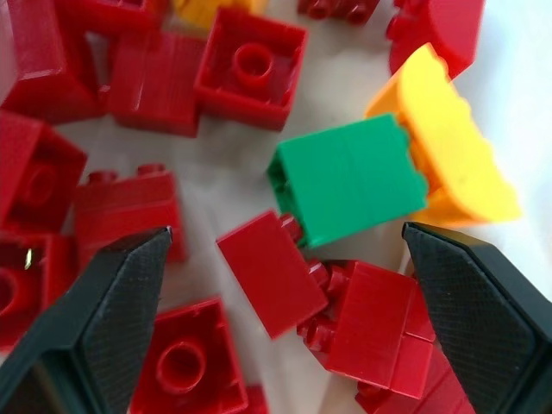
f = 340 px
Operator: Would the spot at (x=206, y=290) be more than 9 inches from the camera in this shot? Answer yes or no.
Robot: no
Operator: Looking at this photo, what's the depth of the spot at (x=466, y=56)?
Robot: about 4.6 inches
Operator: how far the spot at (x=206, y=290) from the spot at (x=466, y=56)
Robot: about 4.7 inches
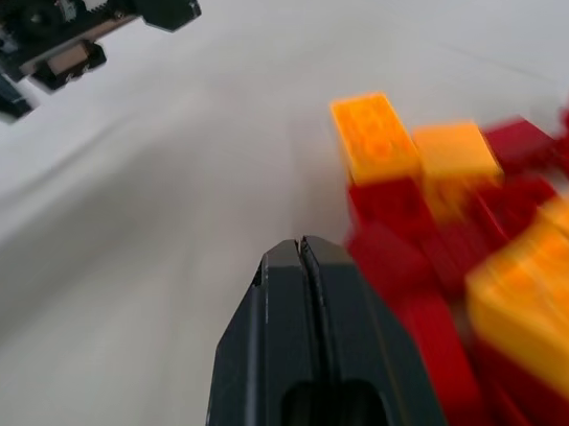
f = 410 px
Operator: Would the spot at (x=456, y=216) be more than 10 inches from the camera in this shot? Answer yes or no.
Robot: no
Operator: Looking at this photo, what's the depth of the spot at (x=451, y=156)?
Robot: about 7.2 inches
Operator: how far the spot at (x=371, y=297) from the spot at (x=527, y=279)
Robot: about 3.1 inches
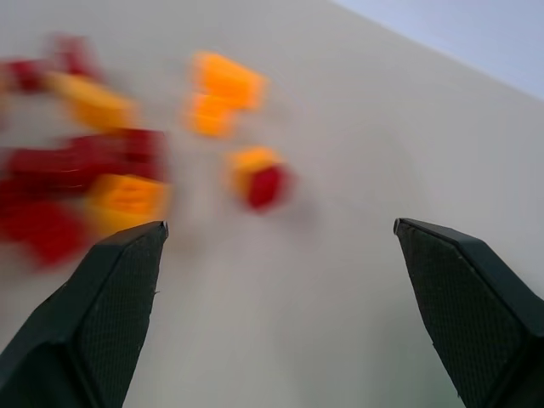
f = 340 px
Operator: Would the spot at (x=506, y=336) be more than 1.3 inches from the camera in this shot? Answer yes or no.
Robot: yes
Operator: Looking at this photo, what's the depth of the spot at (x=122, y=204)?
Robot: about 7.2 inches
Operator: how far the spot at (x=269, y=221) from the spot at (x=195, y=127)
Robot: about 3.9 inches
